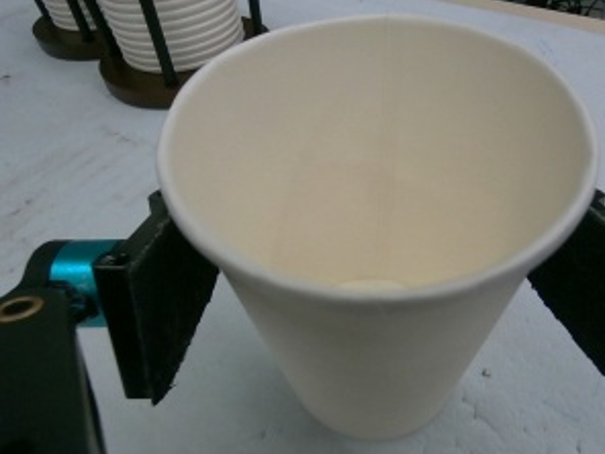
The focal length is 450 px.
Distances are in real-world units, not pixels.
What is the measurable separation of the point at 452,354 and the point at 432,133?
0.051 m

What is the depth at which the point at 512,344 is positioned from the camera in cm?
13.7

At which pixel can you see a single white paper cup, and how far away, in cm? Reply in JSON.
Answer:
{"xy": [373, 238], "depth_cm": 12.6}

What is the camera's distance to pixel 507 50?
0.256 ft

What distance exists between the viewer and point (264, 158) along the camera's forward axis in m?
0.095

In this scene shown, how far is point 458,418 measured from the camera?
12.4cm

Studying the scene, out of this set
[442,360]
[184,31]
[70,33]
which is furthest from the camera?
[70,33]

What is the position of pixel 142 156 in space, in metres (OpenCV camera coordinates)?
(-0.080, -0.035, 0.229)

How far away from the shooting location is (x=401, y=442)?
0.122 m

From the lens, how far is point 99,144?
241 mm

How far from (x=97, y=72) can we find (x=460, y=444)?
0.981 feet

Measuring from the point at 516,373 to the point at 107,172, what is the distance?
0.197 meters

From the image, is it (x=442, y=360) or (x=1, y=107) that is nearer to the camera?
(x=442, y=360)

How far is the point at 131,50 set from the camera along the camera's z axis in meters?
0.262

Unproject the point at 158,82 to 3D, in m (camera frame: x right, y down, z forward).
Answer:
(-0.081, -0.081, 0.257)

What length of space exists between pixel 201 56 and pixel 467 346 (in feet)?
0.776

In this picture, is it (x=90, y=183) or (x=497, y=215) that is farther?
(x=90, y=183)

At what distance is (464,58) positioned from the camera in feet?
0.280
